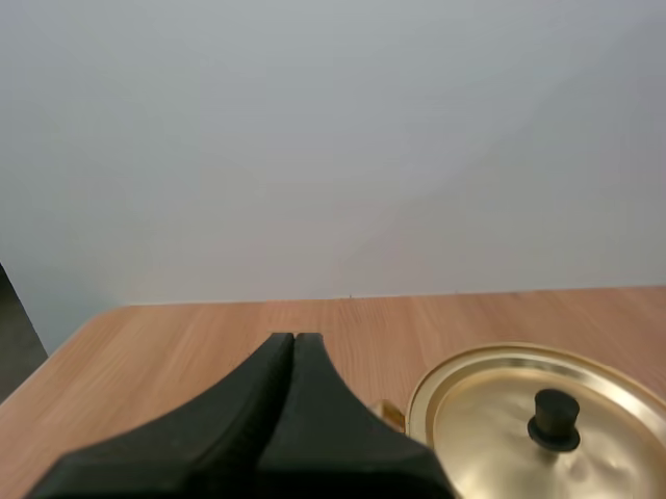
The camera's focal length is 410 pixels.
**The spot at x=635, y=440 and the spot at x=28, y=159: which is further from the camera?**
The spot at x=28, y=159.

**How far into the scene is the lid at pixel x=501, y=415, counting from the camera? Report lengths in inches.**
10.0 in.

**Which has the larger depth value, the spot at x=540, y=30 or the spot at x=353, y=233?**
The spot at x=353, y=233.

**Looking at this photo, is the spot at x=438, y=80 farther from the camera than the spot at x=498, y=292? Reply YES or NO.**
NO.

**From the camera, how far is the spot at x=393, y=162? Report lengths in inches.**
17.7 in.

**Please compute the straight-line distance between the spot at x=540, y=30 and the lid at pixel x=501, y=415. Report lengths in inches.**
14.0 in.

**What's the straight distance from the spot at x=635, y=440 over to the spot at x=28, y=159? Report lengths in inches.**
23.5 in.

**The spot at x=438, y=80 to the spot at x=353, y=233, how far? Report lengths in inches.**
7.6 in.

